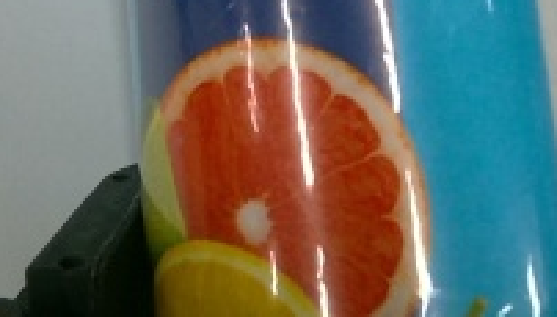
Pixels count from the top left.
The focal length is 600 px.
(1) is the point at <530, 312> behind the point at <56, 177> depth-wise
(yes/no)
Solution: No
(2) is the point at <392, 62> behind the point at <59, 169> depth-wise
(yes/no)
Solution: No
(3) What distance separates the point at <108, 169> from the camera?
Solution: Approximately 110 mm
